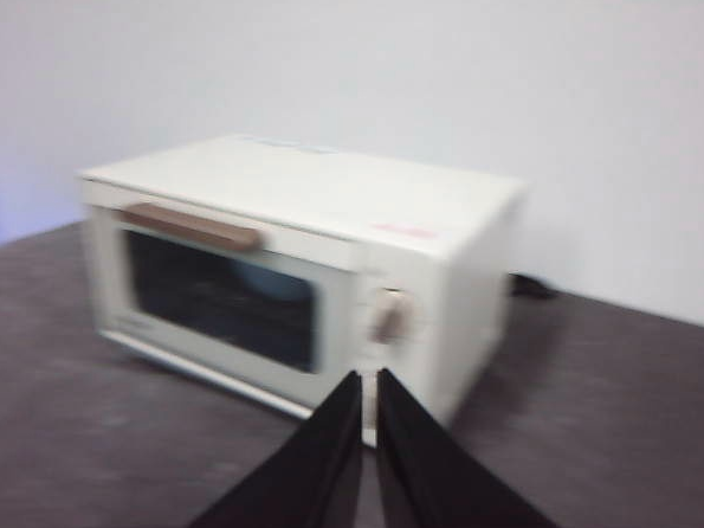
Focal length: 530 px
I want to know how far the spot at (x=84, y=369) is from the camera. Give it in inches. Digits only.
21.9
What's the depth to the spot at (x=257, y=458)? Give it in inches. Digits only.
17.8
Of the spot at (x=204, y=21) and the spot at (x=695, y=311), which one is farther from the camera?
spot at (x=204, y=21)
Is the spot at (x=460, y=377) more in the foreground than the spot at (x=65, y=169)?
Yes.
From where this photo was taken, how far away is the spot at (x=524, y=2)? Give it in inches. Digits only.
24.8
Tell me how far it is between the spot at (x=460, y=377) and the spot at (x=204, y=21). Give it in inches. Digits only.
26.9
